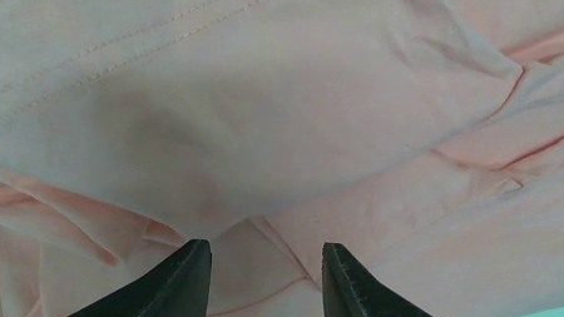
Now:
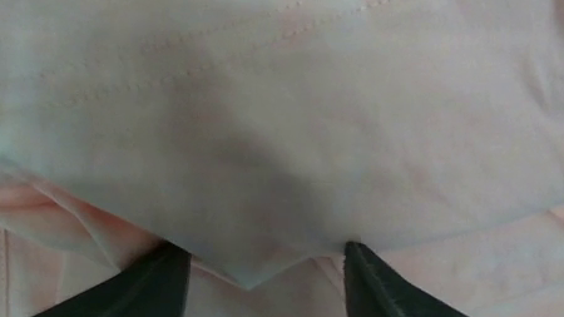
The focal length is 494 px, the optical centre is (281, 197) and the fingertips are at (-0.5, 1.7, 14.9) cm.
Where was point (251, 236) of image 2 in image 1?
[193, 201]
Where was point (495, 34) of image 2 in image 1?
[355, 13]
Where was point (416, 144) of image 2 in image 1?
[310, 109]
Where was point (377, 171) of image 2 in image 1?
[283, 135]
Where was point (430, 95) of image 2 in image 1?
[314, 68]
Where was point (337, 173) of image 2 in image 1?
[250, 141]
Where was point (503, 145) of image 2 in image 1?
[381, 101]
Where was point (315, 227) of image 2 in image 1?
[243, 189]
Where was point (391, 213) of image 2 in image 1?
[298, 168]
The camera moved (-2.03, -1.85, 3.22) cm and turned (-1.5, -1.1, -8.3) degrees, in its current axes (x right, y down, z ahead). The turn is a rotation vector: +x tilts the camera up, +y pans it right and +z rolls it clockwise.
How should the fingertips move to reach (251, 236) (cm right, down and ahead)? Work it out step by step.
In image 1: (193, 201)
Lens distortion: small
Corrected for the turn = (193, 201) rotated by (1.5, 1.1, 8.3) degrees = (204, 176)
Shift in y = 176 - 236 = -60 px
Pixels from centre = 176 - 197 = -21 px
Depth = (focal length * move down - pixels from centre * move ahead) / shift = (494 * (-1.85) - (-21) * 3.22) / (-60) = (-913.9 - (-67.62)) / (-60) = -846.28 / (-60) = 14.1 cm
Right of the camera = (x - centre x) * depth / focal length = (251 - 281) * 14.1 / 494 = -0.9 cm
Down from the camera = (y - centre y) * depth / focal length = (236 - 197) * 14.1 / 494 = 1.1 cm
Offset = (right, down, depth) - fingertips = (-0.9, 1.1, 14.1) - (-0.5, 1.7, 14.9) = (-0.4, -0.6, -0.8) cm
Between the fingers? maybe
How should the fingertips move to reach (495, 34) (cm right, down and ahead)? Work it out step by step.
In image 1: (355, 13)
Lens distortion: small
Corrected for the turn = (355, 13) rotated by (1.5, 1.1, 8.3) degrees = (393, 11)
Shift in x = 393 - 495 = -102 px
Pixels from centre = 393 - 281 = 112 px
Depth = (focal length * move right - pixels from centre * move ahead) / shift = (494 * (-2.03) - 112 * 3.22) / (-102) = (-1002.82 - 360.64) / (-102) = -1363.46 / (-102) = 13.4 cm
Right of the camera = (x - centre x) * depth / focal length = (495 - 281) * 13.4 / 494 = 5.8 cm
Down from the camera = (y - centre y) * depth / focal length = (34 - 197) * 13.4 / 494 = -4.4 cm
Offset = (right, down, depth) - fingertips = (5.8, -4.4, 13.4) - (-0.5, 1.7, 14.9) = (6.3, -6.1, -1.5) cm
Between the fingers? no
